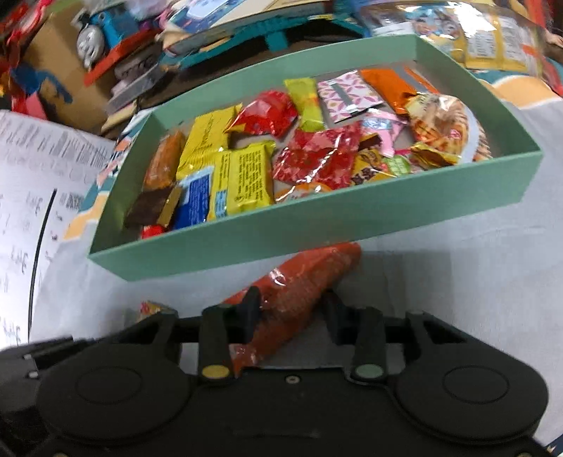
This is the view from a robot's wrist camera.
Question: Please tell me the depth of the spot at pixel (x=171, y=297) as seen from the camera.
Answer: 20.7 cm.

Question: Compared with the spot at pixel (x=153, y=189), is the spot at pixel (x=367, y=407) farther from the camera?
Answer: No.

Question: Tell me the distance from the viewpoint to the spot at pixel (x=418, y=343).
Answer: 6.6 cm.

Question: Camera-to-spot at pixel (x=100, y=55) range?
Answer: 37.2 cm.

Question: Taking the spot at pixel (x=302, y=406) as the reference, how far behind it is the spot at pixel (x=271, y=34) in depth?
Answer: 32.4 cm.

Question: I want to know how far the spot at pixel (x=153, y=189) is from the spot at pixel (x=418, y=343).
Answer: 28.4 cm.

